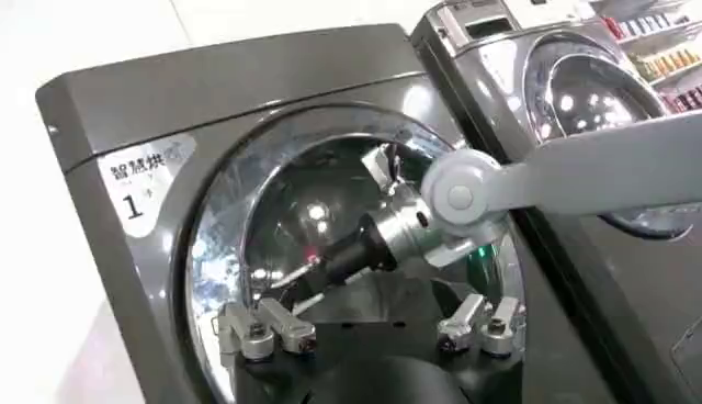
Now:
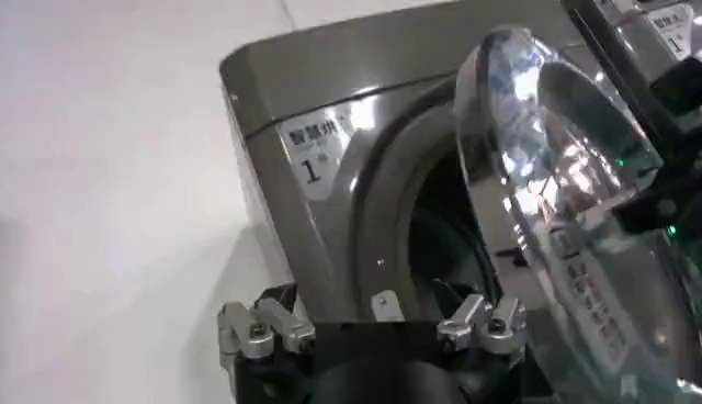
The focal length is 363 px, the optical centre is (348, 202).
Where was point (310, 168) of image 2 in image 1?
[133, 203]
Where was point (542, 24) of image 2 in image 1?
[386, 56]
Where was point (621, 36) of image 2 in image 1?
[458, 67]
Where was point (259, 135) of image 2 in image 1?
[78, 170]
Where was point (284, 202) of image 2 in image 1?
[105, 239]
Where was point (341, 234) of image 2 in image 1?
[163, 269]
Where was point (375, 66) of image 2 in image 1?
[209, 97]
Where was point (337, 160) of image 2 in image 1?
[162, 195]
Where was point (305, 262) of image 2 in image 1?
[126, 300]
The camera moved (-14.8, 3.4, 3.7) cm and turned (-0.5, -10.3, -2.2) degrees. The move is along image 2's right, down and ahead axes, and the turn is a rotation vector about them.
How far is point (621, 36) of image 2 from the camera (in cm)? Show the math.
Same point in image 1: (458, 67)
Lens distortion: small
With the camera's turn undone = (458, 67) rotated by (0.5, 10.3, 2.2) degrees = (541, 59)
Shift in x = 541 - 621 = -80 px
Pixels from centre = 541 - 348 = 193 px
Depth = (focal length · move right - pixels from centre · move ahead) / shift = (363 · (-14.8) - 193 · 3.7) / (-80) = (-5372.4 - 714.1) / (-80) = -6086.5 / (-80) = 76.1 cm
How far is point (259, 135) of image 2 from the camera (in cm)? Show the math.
Same point in image 1: (78, 170)
Lens distortion: small
With the camera's turn undone = (78, 170) rotated by (0.5, 10.3, 2.2) degrees = (169, 162)
Shift in x = 169 - 259 = -90 px
Pixels from centre = 169 - 348 = -179 px
Depth = (focal length · move right - pixels from centre · move ahead) / shift = (363 · (-14.8) - (-179) · 3.7) / (-90) = (-5372.4 - (-662.3)) / (-90) = -4710.1 / (-90) = 52.3 cm
